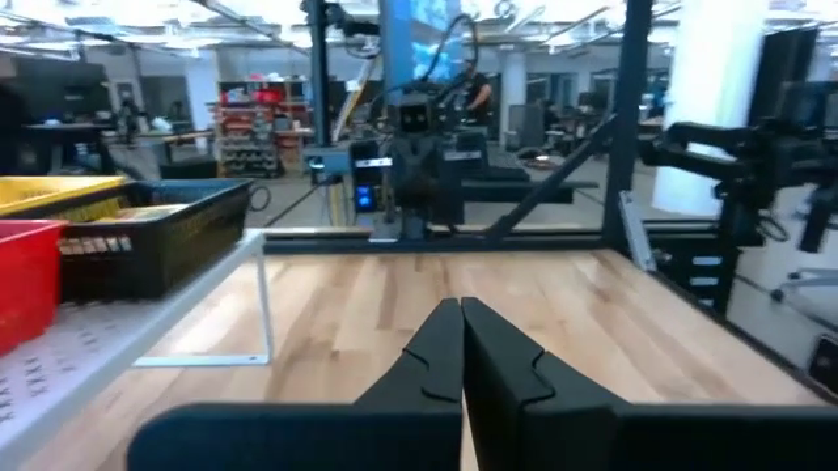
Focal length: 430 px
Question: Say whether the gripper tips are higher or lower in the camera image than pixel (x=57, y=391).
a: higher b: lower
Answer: a

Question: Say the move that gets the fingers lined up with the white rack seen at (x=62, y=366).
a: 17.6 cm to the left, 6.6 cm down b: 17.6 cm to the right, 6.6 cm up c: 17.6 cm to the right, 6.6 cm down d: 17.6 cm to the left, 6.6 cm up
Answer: a

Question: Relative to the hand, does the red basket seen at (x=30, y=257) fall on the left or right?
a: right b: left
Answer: b

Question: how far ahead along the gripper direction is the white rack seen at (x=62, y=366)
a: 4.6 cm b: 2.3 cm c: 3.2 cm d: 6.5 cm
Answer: d

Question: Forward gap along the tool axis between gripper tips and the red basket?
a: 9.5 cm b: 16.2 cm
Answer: a

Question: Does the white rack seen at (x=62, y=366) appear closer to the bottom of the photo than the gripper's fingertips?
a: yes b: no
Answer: a

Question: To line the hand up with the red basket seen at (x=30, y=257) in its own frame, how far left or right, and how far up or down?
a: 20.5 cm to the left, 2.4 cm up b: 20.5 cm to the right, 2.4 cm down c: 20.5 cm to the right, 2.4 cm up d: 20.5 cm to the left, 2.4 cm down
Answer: d

